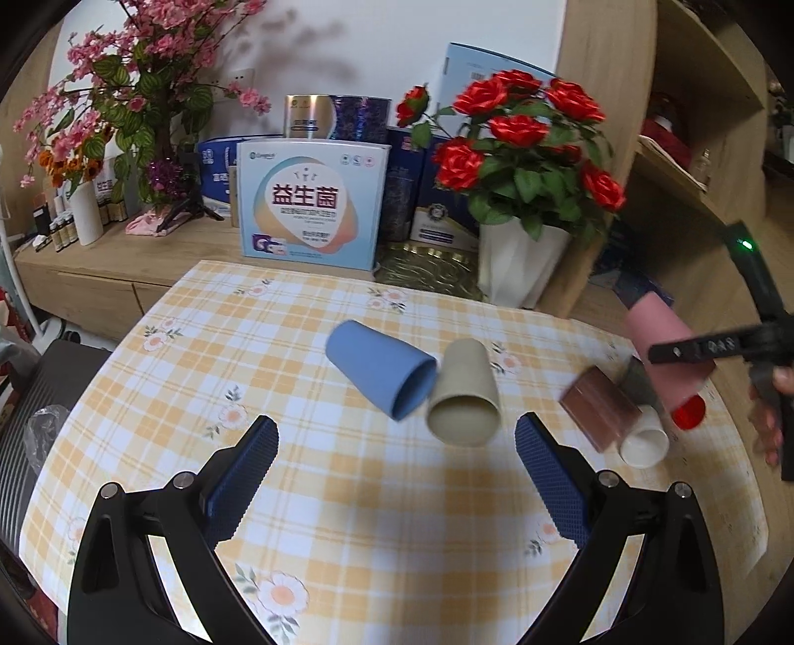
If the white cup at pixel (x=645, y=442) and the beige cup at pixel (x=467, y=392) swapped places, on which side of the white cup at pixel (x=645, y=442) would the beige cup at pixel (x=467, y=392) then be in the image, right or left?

Right.

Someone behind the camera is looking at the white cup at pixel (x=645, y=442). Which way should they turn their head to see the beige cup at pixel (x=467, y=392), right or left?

Left.

